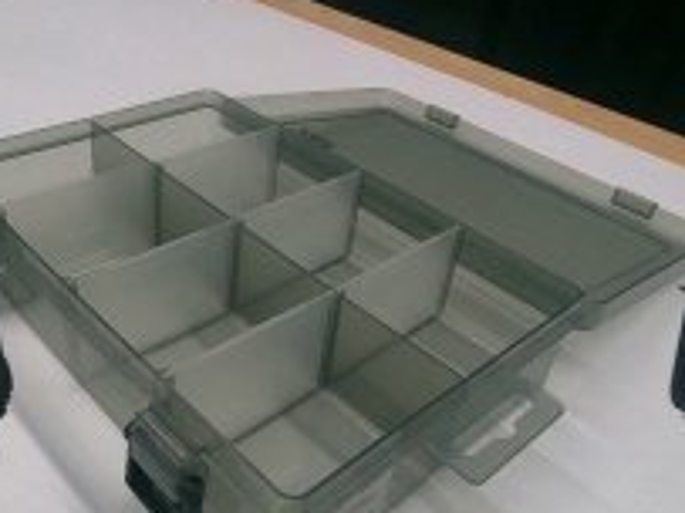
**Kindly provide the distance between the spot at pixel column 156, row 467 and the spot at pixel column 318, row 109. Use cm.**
~26.0 centimeters

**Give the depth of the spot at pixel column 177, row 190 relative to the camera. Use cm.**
~26.8 centimeters

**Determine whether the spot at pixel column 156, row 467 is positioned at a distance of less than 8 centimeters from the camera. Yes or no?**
no

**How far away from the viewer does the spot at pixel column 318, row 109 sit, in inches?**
~15.8 inches

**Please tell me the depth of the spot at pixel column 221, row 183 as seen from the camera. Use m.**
~0.305 meters

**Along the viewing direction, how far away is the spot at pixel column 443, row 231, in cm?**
~25.8 centimeters

